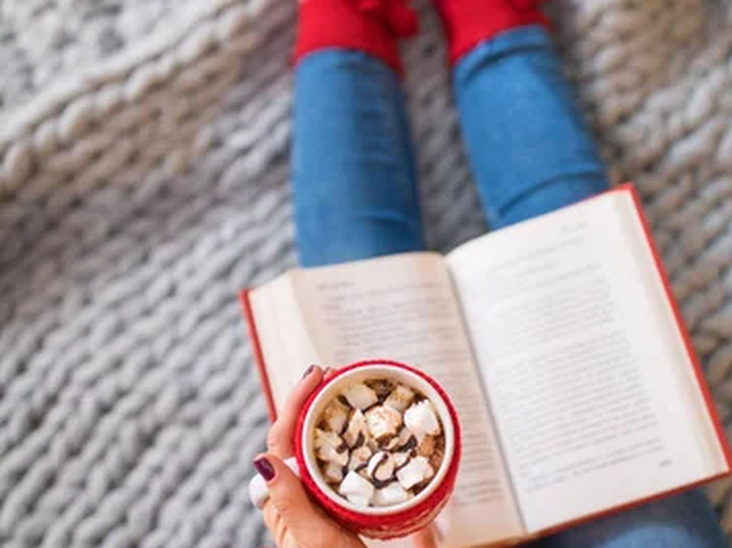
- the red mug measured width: 8.9 centimetres
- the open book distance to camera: 109.6 centimetres
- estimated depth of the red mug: 82.3 centimetres
